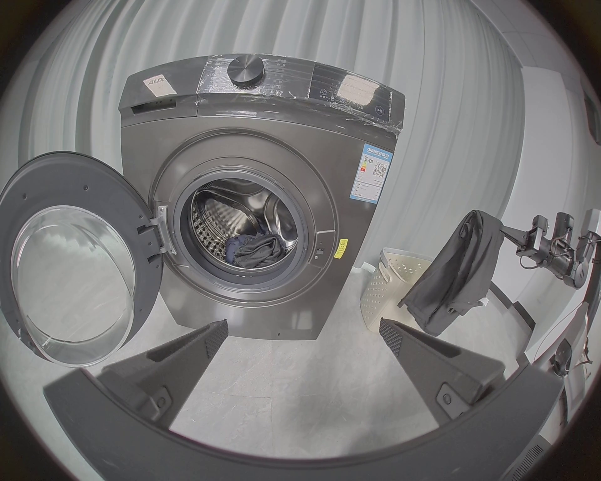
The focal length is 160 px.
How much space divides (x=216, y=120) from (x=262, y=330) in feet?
2.057

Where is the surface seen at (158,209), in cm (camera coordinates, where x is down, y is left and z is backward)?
(-6.9, 32.9, -30.2)

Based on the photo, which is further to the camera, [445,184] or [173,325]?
[445,184]

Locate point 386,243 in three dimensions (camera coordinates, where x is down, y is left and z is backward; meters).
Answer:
(0.028, -0.630, -1.102)

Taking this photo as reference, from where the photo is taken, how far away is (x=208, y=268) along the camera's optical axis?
1.356 ft

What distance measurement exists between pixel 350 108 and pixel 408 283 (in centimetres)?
57.0

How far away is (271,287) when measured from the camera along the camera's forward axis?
1.425 feet

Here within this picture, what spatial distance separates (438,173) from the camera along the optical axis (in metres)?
0.842

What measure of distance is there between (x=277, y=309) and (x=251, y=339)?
0.248 metres

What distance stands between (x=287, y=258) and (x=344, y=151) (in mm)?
310

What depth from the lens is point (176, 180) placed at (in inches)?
11.03

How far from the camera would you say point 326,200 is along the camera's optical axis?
0.323 metres

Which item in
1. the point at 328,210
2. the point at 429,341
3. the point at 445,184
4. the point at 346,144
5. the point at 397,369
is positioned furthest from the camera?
the point at 445,184

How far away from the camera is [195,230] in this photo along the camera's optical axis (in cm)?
41.8

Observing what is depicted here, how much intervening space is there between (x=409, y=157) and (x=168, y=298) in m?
1.350

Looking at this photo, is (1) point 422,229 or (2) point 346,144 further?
(1) point 422,229

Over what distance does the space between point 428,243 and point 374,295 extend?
87.9cm

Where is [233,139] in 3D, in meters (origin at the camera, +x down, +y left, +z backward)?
(-0.181, 0.122, -0.254)

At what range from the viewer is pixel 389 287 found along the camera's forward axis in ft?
1.942

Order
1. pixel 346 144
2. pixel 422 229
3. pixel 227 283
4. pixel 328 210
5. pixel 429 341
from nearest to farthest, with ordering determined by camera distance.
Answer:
pixel 429 341 → pixel 346 144 → pixel 328 210 → pixel 227 283 → pixel 422 229

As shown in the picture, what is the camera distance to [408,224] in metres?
1.040

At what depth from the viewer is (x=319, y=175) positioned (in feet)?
0.966

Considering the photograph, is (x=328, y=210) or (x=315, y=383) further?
(x=315, y=383)
